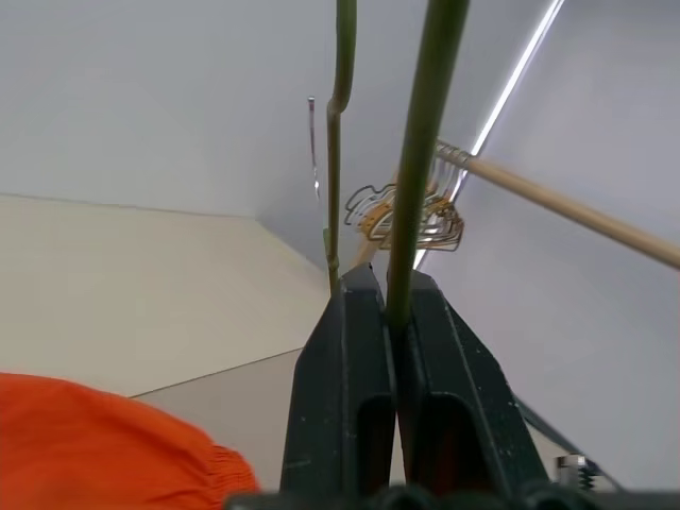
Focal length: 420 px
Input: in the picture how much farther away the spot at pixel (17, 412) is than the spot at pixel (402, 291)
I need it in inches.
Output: 8.4
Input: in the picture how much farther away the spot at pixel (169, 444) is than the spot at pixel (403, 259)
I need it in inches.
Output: 9.1
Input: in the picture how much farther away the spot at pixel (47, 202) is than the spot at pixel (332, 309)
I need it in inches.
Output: 20.1
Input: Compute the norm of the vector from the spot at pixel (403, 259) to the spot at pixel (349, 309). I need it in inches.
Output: 0.5
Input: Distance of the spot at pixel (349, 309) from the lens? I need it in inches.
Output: 2.8
